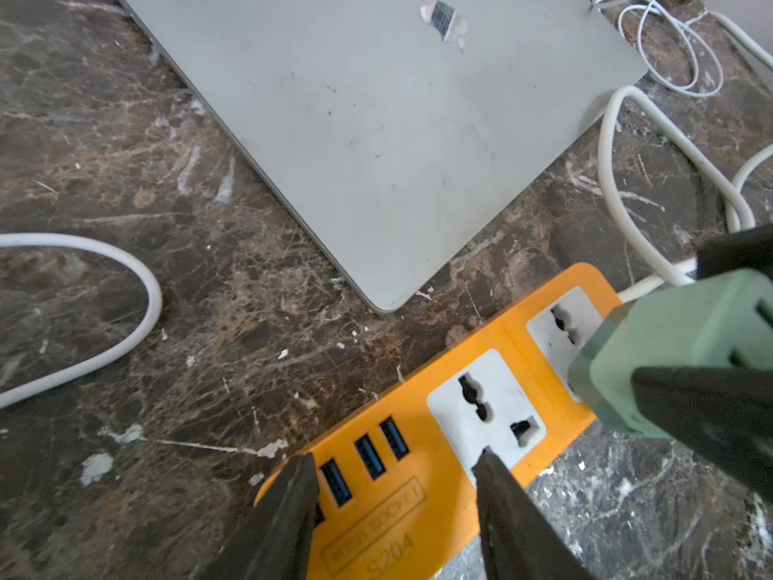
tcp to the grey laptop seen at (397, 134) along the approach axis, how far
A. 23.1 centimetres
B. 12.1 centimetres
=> B. 12.1 centimetres
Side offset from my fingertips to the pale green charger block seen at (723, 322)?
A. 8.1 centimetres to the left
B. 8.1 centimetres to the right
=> B. 8.1 centimetres to the right
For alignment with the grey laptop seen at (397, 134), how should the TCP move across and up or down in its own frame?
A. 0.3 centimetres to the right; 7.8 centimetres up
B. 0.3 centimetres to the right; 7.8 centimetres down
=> A. 0.3 centimetres to the right; 7.8 centimetres up
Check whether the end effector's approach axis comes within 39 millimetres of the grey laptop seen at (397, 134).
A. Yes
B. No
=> B. No
